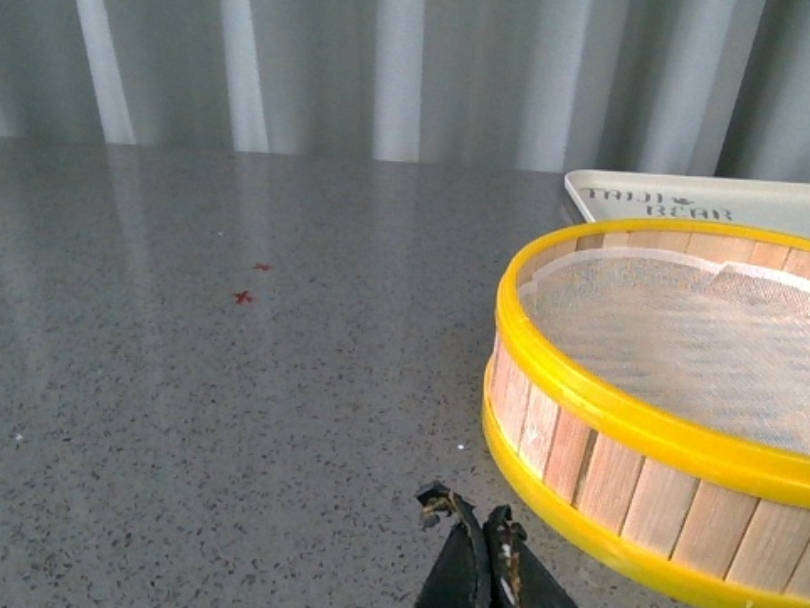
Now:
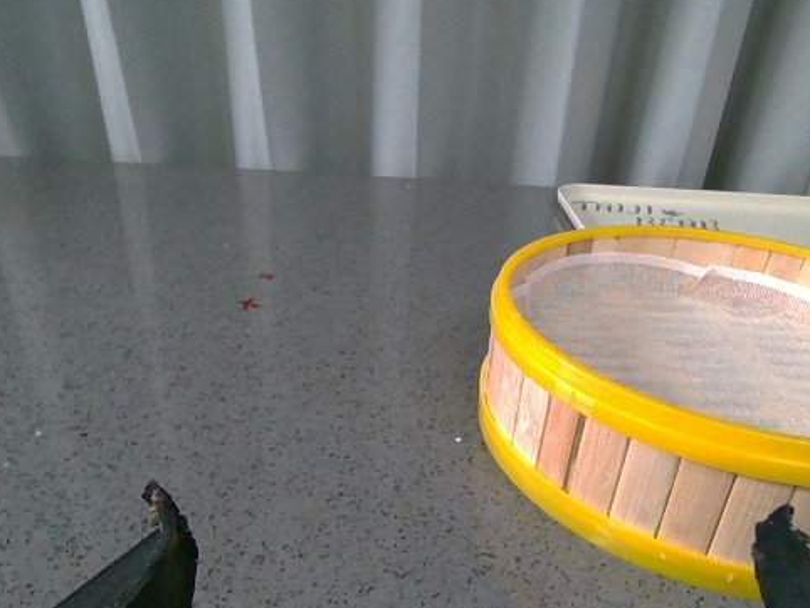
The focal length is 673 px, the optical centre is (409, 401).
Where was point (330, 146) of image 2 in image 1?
[330, 129]
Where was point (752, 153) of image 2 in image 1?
[766, 139]
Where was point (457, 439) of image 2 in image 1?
[460, 446]
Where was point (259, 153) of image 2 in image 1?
[257, 136]
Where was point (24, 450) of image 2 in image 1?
[3, 457]
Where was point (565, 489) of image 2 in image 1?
[574, 505]
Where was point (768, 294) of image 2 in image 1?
[787, 293]
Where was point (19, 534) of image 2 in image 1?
out of view
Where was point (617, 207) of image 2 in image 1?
[626, 195]
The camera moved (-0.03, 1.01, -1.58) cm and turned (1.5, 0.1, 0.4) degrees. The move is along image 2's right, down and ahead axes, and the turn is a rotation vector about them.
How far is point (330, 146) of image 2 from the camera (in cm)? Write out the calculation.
Same point in image 1: (330, 129)
Lens distortion: small
Corrected for the turn = (330, 129) rotated by (-1.5, -0.1, -0.4) degrees = (328, 150)
Parallax in y = 150 - 146 = 4 px, too small to triangulate
Depth by eye ≈ 71.9 cm
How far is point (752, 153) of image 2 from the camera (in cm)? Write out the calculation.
Same point in image 1: (766, 139)
Lens distortion: small
Corrected for the turn = (766, 139) rotated by (-1.5, -0.1, -0.4) degrees = (759, 157)
Parallax in x = 759 - 752 = 7 px, too small to triangulate
Depth by eye ≈ 71.0 cm
